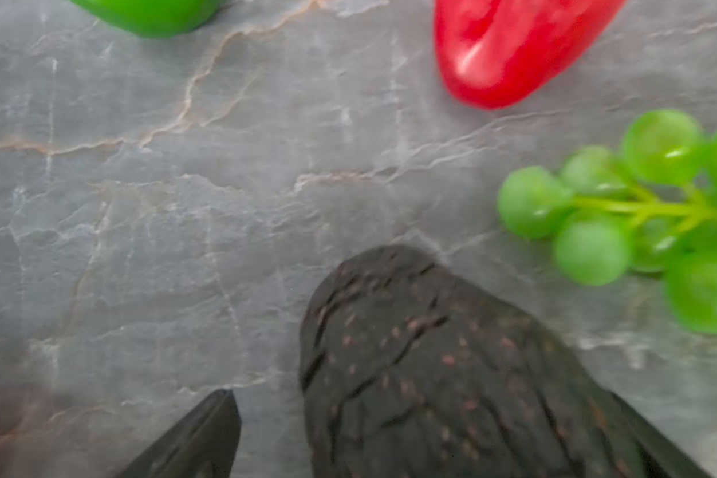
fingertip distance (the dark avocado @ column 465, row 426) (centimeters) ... 4
